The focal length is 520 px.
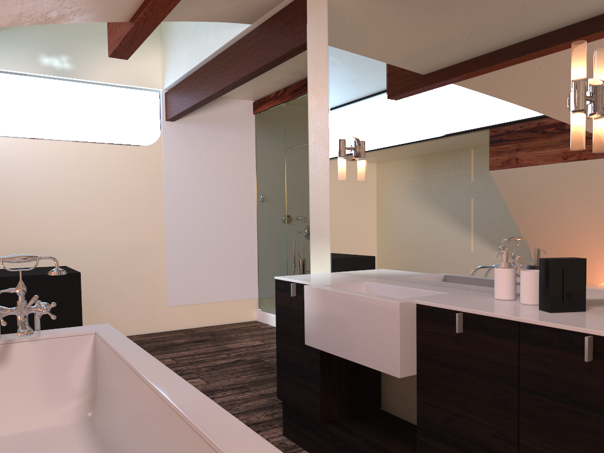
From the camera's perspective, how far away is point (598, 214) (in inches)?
64.8

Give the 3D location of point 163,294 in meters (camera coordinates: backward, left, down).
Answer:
(-5.47, 1.45, 0.49)

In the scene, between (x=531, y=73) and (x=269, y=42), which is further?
(x=269, y=42)

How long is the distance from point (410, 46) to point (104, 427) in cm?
208

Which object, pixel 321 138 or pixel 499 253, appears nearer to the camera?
pixel 499 253

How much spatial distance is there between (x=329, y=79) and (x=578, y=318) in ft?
6.28

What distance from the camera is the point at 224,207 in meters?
5.78

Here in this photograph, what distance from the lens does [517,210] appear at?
1894 millimetres

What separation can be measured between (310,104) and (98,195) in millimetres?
2880

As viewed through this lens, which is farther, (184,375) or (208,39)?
(208,39)

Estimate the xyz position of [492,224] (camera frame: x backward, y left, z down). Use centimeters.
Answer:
(-199, -73, -9)

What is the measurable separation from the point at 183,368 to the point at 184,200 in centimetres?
207

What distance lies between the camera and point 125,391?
73.1 inches

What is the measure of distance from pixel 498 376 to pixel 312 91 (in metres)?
2.04

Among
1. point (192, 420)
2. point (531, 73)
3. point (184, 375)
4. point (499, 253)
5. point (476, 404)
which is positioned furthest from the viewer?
point (184, 375)

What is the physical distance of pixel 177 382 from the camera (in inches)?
61.8

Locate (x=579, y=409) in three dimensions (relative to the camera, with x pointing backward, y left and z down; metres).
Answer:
(-1.36, -0.72, 0.42)

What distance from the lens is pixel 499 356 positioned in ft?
5.11

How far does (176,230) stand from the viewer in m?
5.51

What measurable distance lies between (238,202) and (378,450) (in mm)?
4099

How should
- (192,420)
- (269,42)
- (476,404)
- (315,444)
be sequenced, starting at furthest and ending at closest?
(269,42), (315,444), (476,404), (192,420)

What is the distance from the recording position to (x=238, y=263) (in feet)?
19.3

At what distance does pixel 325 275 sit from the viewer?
273 centimetres
